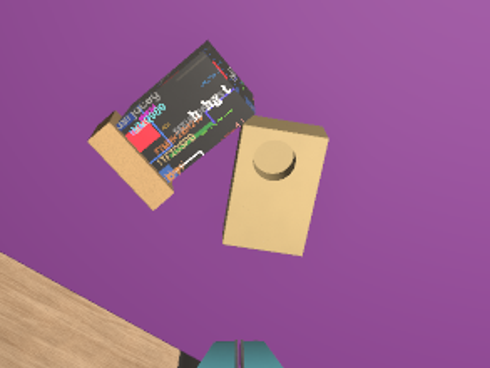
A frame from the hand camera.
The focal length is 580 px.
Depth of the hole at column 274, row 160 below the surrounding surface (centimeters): 1.5
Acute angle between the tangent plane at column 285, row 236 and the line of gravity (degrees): 90
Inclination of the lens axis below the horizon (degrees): 69
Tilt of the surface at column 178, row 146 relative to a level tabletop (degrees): 0
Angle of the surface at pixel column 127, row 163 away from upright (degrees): 79
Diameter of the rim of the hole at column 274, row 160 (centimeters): 3.0
